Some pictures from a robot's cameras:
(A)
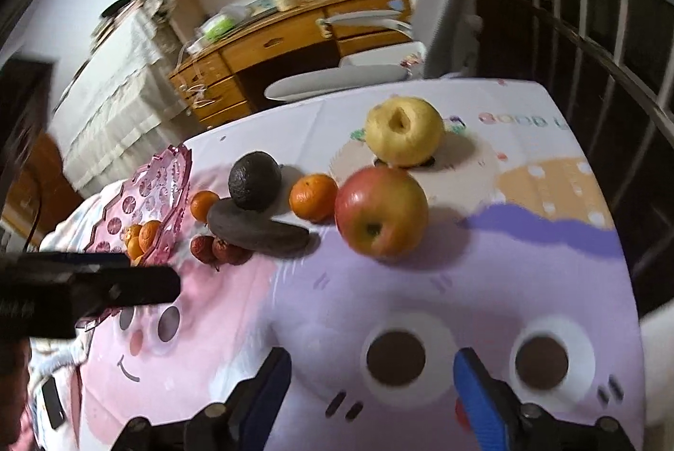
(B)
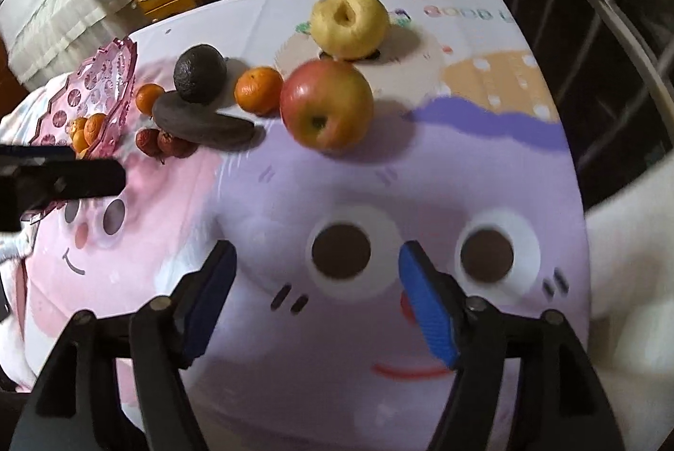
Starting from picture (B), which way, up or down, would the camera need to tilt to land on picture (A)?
up
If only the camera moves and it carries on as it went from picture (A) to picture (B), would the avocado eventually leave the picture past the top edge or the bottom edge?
the top edge
